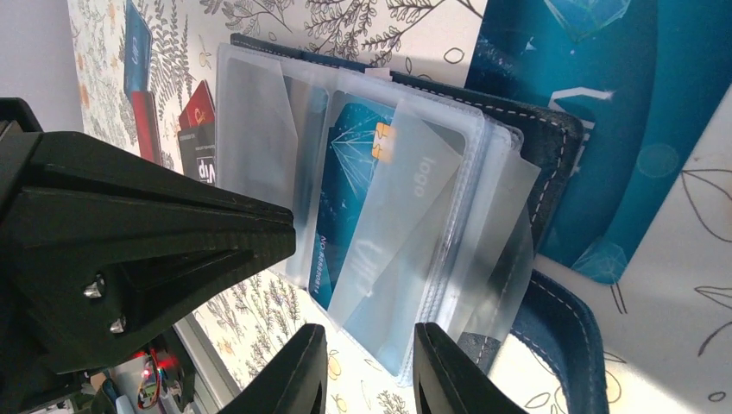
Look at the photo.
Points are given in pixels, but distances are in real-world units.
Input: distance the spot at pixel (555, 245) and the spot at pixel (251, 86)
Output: 129 mm
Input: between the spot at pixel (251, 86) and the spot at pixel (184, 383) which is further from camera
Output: the spot at pixel (184, 383)
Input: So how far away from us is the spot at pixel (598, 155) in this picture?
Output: 84 mm
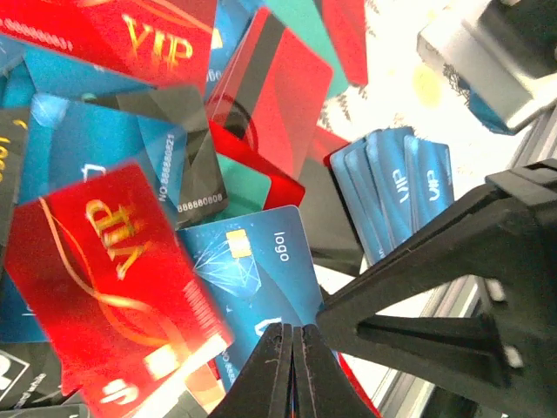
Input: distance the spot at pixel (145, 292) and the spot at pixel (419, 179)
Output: 192 mm
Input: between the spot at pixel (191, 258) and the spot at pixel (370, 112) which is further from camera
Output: the spot at pixel (370, 112)
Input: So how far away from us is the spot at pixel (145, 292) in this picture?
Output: 142 mm
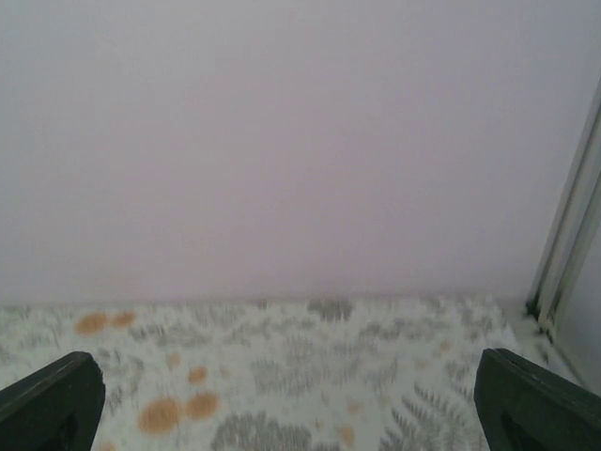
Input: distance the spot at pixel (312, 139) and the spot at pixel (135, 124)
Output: 177 mm
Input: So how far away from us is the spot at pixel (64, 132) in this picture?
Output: 400 mm
